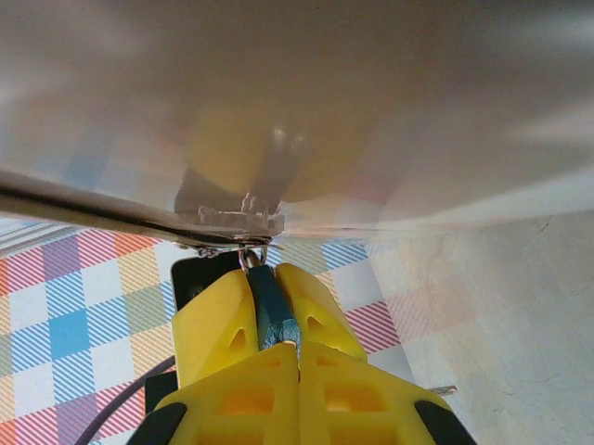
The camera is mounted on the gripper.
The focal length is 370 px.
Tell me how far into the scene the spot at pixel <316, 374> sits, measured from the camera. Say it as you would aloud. three inches
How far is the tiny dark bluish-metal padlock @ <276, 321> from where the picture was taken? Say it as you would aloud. four inches
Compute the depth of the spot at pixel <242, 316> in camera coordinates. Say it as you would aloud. four inches
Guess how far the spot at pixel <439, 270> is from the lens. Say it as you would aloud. twelve inches
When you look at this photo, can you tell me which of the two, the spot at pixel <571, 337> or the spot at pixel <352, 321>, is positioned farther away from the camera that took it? the spot at pixel <352, 321>
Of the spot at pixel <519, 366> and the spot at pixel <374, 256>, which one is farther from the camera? the spot at pixel <374, 256>
